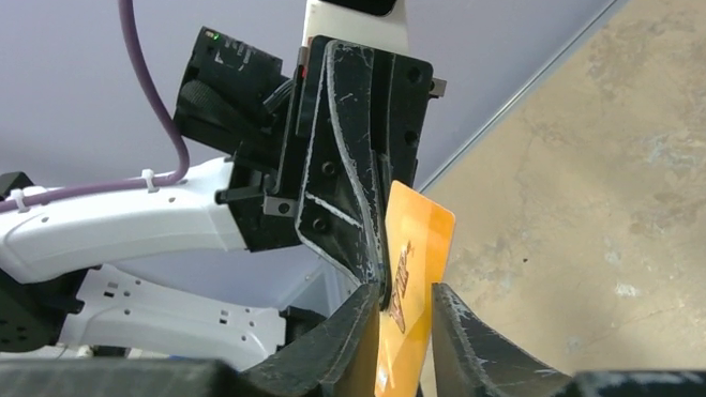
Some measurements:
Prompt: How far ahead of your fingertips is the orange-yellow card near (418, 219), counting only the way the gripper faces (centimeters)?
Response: 2.1cm

